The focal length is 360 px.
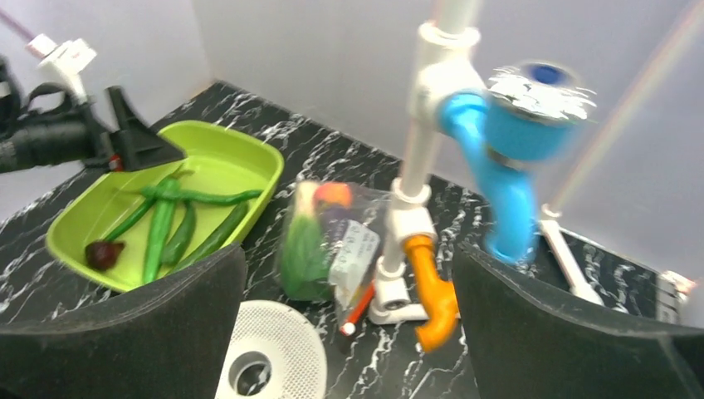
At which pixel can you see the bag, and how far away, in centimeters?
(328, 237), 55.7 centimeters

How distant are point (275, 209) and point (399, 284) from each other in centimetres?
35.1

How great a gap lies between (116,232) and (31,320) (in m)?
0.173

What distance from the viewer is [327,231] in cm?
56.3

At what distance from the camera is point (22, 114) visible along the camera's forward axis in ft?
1.229

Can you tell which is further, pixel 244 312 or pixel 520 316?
pixel 244 312

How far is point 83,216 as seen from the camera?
603 millimetres

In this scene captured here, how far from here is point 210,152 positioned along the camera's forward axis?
778mm

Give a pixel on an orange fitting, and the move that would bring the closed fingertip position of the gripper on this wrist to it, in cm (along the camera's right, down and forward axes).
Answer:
(432, 287), offset (7.4, 5.3, 15.2)

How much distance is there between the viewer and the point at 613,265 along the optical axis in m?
0.689

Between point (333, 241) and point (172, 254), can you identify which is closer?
point (333, 241)

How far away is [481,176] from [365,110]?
64.7cm

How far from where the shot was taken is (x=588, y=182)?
0.650 meters

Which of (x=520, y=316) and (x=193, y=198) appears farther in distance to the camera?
(x=193, y=198)

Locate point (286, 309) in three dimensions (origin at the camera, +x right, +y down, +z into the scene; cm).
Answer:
(-9.5, 15.4, 52.1)

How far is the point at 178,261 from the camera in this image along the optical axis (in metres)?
0.612

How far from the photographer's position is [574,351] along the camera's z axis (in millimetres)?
66

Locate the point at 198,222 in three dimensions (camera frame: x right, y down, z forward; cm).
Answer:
(-29.1, 3.6, 67.5)

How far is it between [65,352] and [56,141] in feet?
1.497
